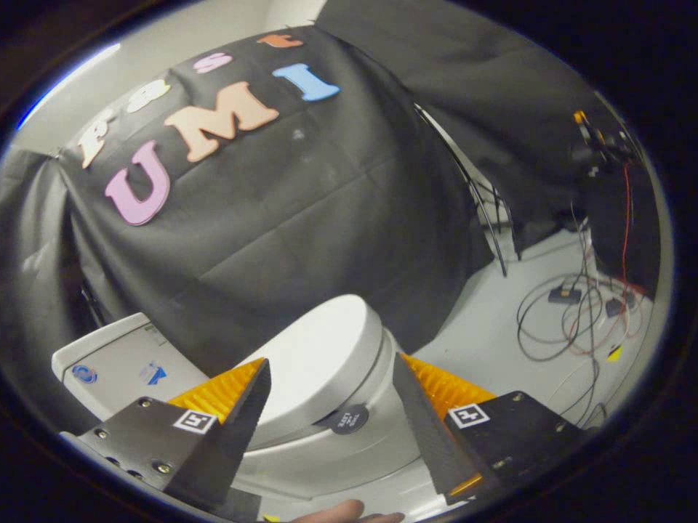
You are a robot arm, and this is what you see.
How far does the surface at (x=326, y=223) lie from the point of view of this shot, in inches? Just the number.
29.4
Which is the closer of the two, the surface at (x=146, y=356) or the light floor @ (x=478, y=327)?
surface at (x=146, y=356)
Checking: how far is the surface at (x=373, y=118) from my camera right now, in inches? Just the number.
29.0
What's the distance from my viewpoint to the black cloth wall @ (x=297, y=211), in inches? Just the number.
29.0
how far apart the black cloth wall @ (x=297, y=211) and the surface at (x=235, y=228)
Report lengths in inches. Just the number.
8.4
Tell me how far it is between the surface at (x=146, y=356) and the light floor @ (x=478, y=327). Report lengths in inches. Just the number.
39.8
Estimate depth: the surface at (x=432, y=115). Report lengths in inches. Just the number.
33.1
